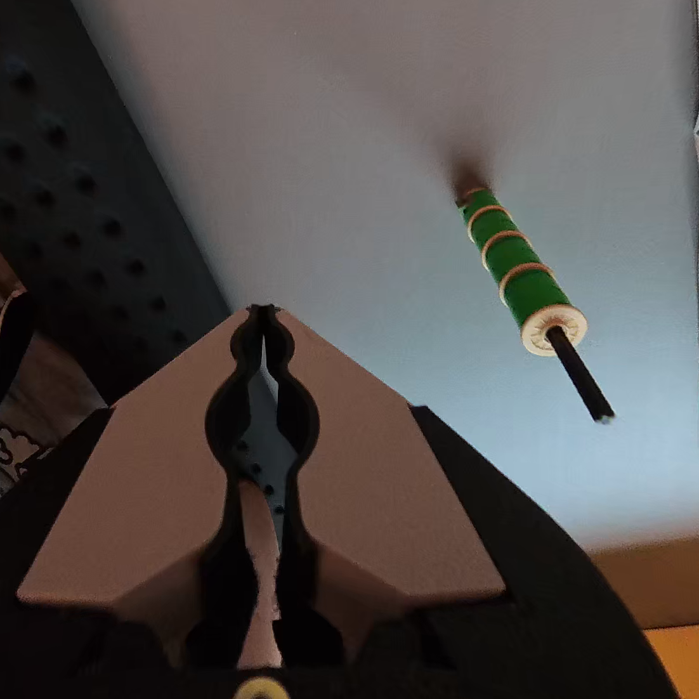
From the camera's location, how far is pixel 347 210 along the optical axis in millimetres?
244

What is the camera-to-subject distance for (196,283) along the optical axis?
247 millimetres

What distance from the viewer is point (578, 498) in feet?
1.170

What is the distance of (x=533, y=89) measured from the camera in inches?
8.58

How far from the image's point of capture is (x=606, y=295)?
0.892 feet

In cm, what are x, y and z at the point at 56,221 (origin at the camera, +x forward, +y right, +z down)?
(22.0, -13.8, -6.0)

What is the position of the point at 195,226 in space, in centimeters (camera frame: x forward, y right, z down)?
(24.5, -7.9, -6.2)

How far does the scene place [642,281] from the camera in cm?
26.8

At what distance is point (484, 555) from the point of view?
7.3 centimetres

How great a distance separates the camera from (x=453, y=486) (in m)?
0.083

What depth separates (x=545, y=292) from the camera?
16.6cm

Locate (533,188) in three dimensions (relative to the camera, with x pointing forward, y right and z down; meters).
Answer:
(0.241, 0.077, -0.070)
